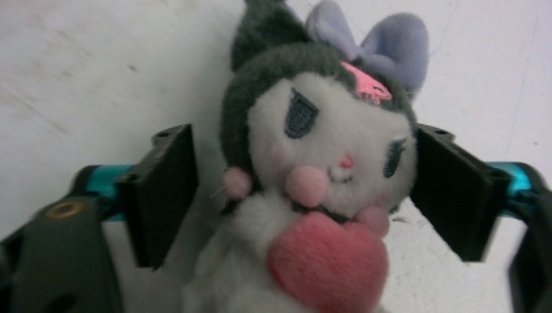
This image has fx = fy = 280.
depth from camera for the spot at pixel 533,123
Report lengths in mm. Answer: about 190 mm
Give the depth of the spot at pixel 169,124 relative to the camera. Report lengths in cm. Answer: about 10.7 cm
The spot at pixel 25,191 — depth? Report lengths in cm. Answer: about 8.8 cm
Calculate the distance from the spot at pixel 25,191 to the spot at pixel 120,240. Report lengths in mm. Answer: about 34 mm
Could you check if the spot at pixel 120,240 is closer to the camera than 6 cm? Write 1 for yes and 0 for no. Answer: 0
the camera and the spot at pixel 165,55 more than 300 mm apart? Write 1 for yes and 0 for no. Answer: 0
